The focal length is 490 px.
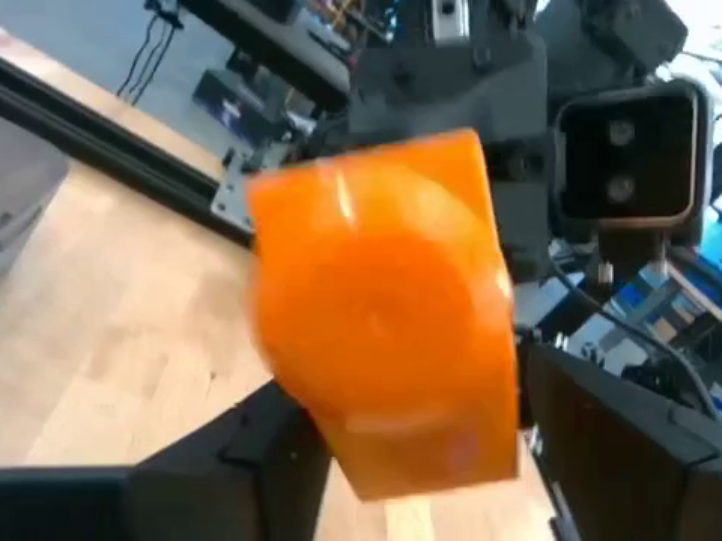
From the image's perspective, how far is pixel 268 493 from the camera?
0.062m

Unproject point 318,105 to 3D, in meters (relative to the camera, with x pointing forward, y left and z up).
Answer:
(0.842, 0.073, 0.282)

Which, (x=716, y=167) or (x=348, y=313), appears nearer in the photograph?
(x=348, y=313)

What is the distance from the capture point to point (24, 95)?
0.477 m

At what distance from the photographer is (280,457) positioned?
0.066 metres

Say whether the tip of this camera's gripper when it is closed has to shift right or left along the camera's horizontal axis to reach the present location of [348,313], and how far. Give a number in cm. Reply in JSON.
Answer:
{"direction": "left", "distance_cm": 1.7}

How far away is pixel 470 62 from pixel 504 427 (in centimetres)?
10.6

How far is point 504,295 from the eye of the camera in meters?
0.064

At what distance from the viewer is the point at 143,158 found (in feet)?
1.688

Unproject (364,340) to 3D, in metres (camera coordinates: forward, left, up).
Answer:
(0.064, -0.001, -0.009)

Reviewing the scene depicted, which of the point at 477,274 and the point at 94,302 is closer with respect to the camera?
the point at 477,274

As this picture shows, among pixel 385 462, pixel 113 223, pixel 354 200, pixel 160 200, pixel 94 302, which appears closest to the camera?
pixel 354 200

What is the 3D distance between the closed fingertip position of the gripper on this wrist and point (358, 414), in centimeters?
4.3

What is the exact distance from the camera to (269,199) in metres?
0.064

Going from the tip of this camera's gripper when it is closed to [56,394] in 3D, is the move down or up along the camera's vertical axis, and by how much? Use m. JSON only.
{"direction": "down", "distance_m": 0.052}

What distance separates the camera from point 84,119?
0.496 metres

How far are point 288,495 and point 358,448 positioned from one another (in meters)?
0.015

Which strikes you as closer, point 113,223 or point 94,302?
point 94,302

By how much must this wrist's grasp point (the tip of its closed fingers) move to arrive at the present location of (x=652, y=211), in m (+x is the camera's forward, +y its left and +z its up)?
(0.046, -0.080, 0.040)

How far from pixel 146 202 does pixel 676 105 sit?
456 millimetres

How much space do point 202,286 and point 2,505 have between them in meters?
0.417

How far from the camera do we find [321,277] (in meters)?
0.061

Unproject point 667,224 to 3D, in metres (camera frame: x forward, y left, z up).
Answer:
(0.153, -0.100, 0.015)

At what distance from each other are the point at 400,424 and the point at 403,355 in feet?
0.040

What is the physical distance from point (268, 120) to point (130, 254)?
2.748 metres

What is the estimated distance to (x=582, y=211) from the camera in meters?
0.168

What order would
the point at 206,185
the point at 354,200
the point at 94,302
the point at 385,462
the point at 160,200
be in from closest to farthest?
1. the point at 354,200
2. the point at 385,462
3. the point at 94,302
4. the point at 160,200
5. the point at 206,185
